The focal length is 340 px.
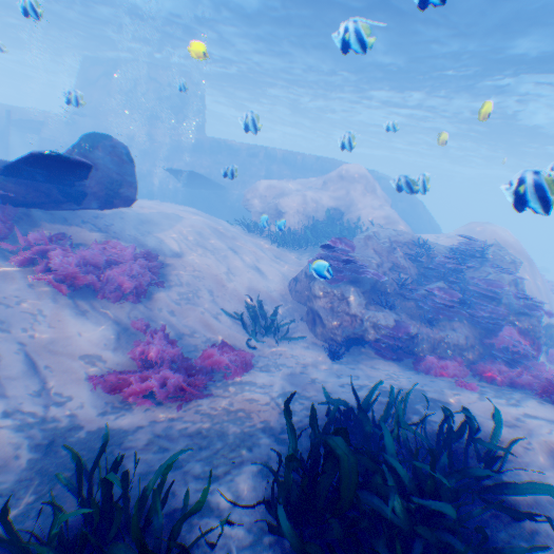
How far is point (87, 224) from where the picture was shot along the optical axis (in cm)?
902

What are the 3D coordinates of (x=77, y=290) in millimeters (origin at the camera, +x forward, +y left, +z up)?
(7406, 4259, -263)

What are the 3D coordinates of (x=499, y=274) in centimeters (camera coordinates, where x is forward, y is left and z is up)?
(1106, -745, 10)

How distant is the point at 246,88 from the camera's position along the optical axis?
32021 mm

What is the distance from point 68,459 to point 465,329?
9.65 m

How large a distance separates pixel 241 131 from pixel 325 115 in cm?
2924

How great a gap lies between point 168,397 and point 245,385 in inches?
54.7

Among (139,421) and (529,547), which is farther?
(139,421)

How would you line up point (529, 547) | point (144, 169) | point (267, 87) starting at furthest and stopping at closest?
1. point (267, 87)
2. point (144, 169)
3. point (529, 547)

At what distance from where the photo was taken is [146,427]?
16.8 feet

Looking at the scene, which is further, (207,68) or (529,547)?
(207,68)

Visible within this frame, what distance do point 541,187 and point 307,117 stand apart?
130ft

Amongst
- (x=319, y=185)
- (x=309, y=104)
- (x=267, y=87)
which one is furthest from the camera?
(x=309, y=104)

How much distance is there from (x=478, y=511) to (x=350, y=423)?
218 centimetres

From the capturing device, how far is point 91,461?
444 centimetres

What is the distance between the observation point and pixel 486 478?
400 cm

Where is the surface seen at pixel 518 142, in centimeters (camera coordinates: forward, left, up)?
(3197, -2402, 1337)

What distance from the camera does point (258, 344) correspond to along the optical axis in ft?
29.3

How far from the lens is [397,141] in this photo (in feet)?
141

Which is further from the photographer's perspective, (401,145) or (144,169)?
(401,145)

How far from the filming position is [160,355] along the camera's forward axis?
21.3ft

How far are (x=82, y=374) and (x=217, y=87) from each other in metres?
35.2

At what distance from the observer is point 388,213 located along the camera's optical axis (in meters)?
16.4
